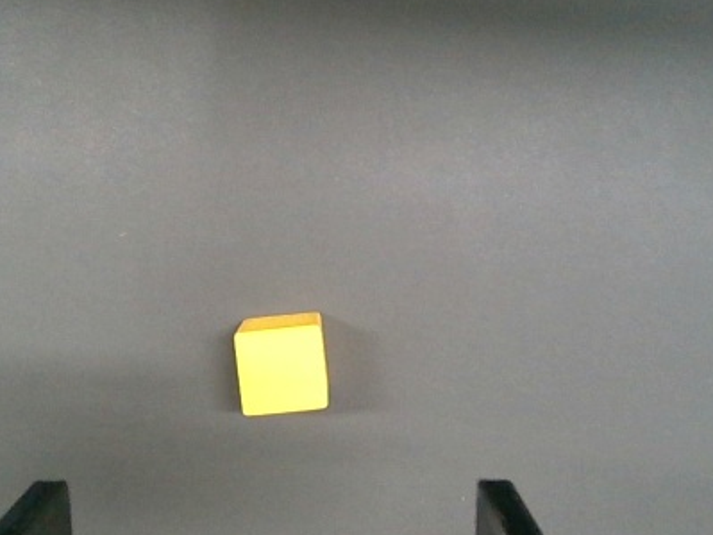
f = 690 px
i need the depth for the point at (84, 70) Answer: about 42.6 cm
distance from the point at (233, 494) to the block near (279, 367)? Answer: about 11.4 cm
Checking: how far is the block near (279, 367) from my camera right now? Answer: about 39.8 cm
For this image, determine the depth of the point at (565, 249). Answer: about 45.1 cm
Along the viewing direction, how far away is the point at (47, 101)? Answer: about 42.6 cm
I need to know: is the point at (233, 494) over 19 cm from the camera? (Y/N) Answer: Y
